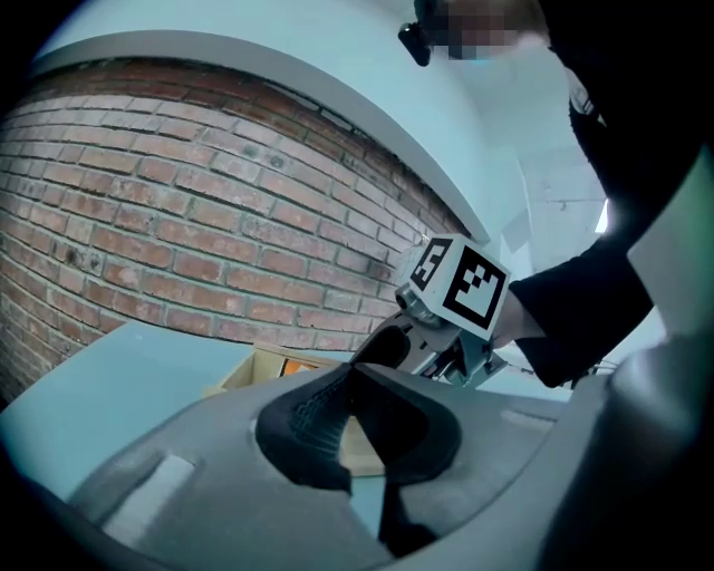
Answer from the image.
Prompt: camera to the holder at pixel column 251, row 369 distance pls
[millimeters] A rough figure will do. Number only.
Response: 191

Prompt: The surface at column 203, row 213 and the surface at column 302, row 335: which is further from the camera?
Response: surface at column 302, row 335

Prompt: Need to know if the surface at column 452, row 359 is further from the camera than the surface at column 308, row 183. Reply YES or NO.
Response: NO

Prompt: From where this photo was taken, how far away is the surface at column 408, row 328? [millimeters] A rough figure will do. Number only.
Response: 171

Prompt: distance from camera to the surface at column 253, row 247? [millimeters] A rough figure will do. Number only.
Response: 343

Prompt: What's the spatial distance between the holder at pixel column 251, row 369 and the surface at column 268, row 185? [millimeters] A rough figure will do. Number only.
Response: 390

